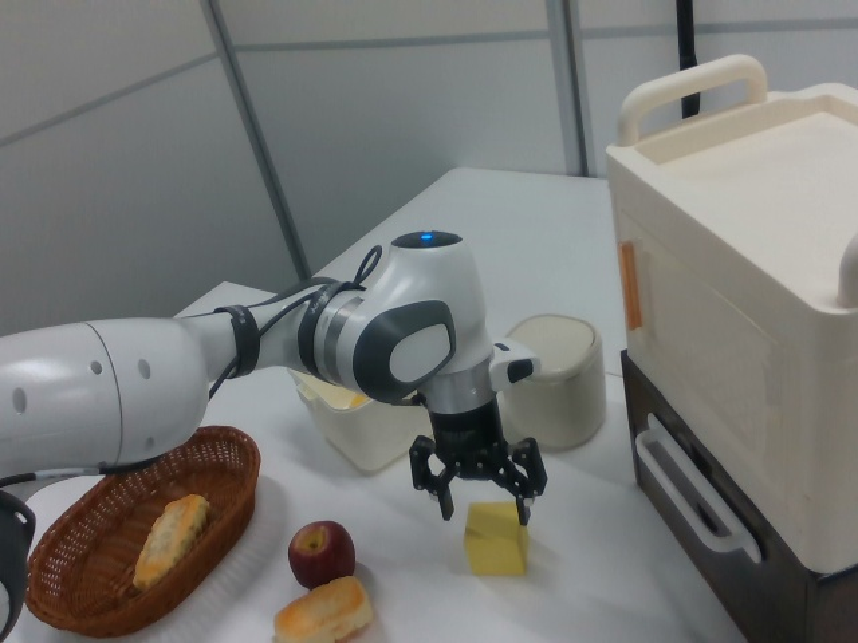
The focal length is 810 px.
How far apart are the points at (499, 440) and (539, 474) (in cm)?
6.6
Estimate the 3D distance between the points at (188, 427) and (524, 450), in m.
0.38
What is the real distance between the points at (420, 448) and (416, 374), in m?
0.19
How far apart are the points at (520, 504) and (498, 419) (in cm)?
10.5
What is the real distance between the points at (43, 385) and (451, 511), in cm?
52.9
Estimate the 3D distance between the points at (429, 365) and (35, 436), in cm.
33.7
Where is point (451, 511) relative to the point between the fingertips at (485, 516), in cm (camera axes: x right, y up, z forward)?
-3.9, 0.2, 1.6
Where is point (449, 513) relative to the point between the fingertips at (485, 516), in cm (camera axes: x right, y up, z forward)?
-4.1, 0.0, 1.2
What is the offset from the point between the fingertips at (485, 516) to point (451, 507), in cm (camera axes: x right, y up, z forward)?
-3.9, 0.7, 1.6
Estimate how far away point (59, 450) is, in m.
0.54
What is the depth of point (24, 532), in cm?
51.6
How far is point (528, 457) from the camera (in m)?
0.85
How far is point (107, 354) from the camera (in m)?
0.56
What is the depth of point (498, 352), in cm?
83.8
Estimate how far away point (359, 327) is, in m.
0.72
